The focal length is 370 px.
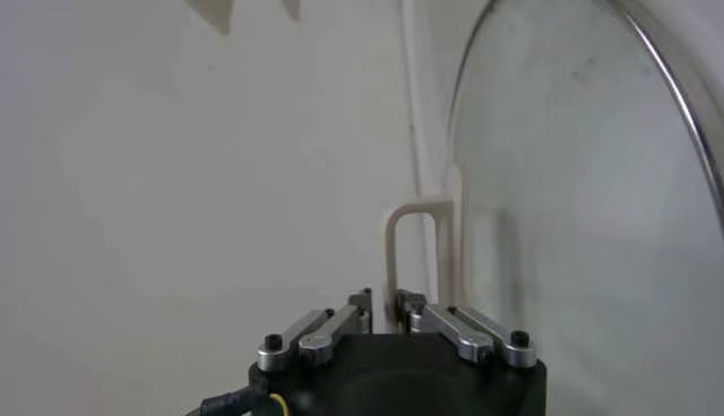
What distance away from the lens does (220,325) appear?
61.8cm

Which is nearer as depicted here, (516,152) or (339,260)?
(516,152)

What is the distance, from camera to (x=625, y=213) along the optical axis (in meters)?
0.123

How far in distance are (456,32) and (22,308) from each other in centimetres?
77.5

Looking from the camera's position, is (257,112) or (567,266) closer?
(567,266)

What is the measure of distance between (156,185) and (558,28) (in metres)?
0.620

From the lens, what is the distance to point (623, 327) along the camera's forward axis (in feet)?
0.429

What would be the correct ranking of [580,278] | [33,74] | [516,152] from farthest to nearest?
[33,74] > [516,152] > [580,278]

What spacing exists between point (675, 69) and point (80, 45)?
2.499 feet

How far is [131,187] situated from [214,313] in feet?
0.814

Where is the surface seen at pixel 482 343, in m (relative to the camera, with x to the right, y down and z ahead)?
(0.047, 0.053, 0.150)

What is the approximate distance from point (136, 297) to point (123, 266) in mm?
56

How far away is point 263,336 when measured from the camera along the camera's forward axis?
61.9cm

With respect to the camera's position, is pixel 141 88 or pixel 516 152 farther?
pixel 141 88

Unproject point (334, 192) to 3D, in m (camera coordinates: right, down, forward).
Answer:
(-0.051, -0.030, 0.602)

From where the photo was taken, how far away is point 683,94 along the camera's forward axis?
97mm

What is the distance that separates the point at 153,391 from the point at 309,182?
0.445 meters

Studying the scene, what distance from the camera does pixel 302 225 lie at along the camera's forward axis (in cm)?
60.6

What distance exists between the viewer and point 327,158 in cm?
60.0

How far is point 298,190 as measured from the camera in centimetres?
60.4

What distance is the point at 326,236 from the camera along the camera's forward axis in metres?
0.607

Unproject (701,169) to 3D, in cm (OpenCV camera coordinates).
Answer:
(8.6, -1.1, 9.4)

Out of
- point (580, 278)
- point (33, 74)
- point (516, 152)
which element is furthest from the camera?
point (33, 74)
